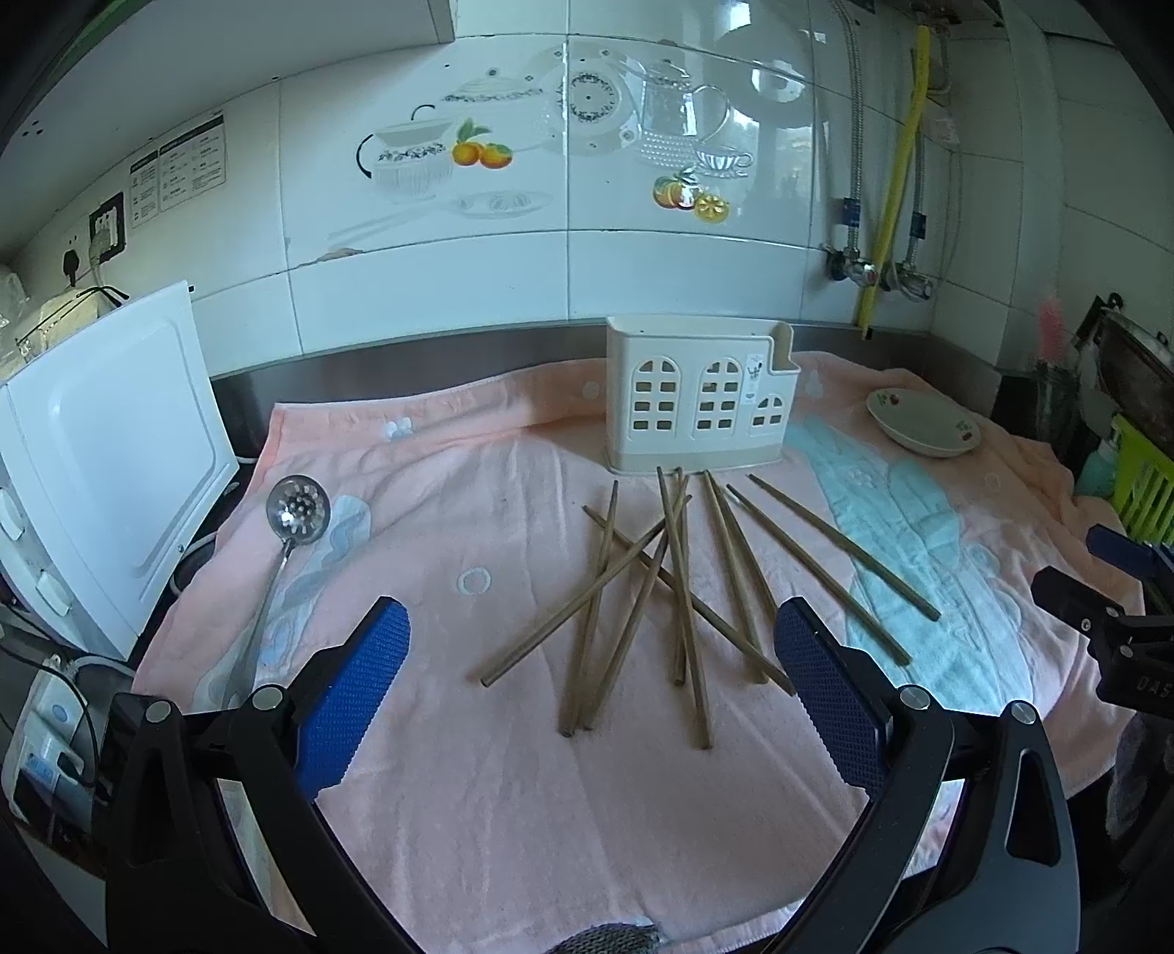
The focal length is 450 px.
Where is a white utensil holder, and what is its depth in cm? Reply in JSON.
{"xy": [698, 389], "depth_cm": 40.1}
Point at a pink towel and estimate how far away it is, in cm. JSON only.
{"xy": [495, 833], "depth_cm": 17.0}
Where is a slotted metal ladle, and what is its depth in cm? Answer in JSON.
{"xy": [299, 505], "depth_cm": 34.5}
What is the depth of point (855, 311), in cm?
58.3
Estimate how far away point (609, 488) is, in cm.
42.4
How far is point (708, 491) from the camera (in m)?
0.420
